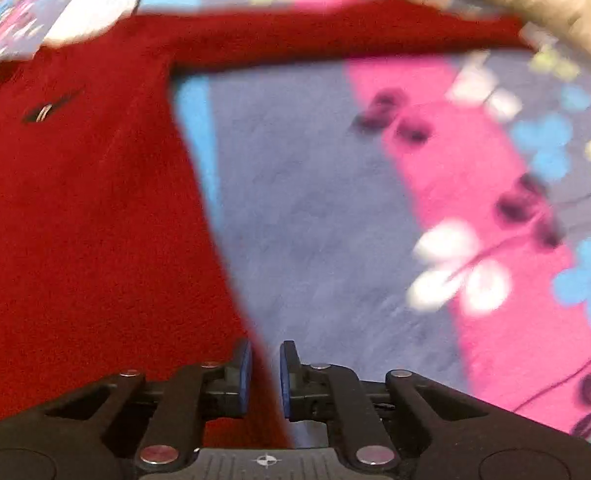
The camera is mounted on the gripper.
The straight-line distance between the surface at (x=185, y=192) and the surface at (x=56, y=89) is 263 millimeters.
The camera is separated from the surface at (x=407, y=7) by 339 millimeters.
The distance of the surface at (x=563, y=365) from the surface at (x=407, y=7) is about 377 millimeters.
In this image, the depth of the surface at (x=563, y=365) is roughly 171 millimeters.
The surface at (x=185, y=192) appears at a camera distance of 232 millimeters.
